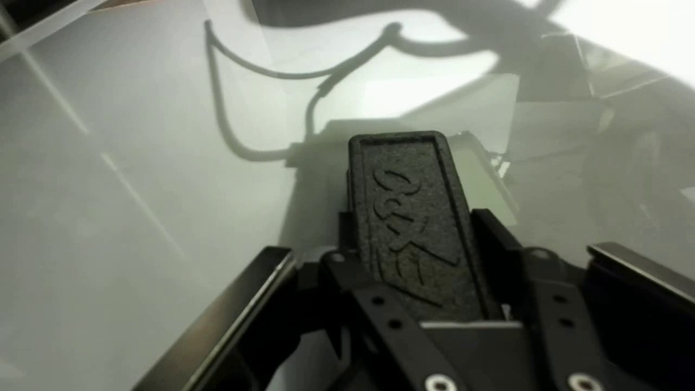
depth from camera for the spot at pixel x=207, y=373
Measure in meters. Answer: 0.078
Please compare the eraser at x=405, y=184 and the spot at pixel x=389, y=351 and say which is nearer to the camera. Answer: spot at pixel x=389, y=351
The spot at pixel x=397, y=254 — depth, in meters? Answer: 0.147
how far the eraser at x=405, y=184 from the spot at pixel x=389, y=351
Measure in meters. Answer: 0.099
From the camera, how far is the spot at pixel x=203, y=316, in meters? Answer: 0.094
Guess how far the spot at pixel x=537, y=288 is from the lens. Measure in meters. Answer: 0.100
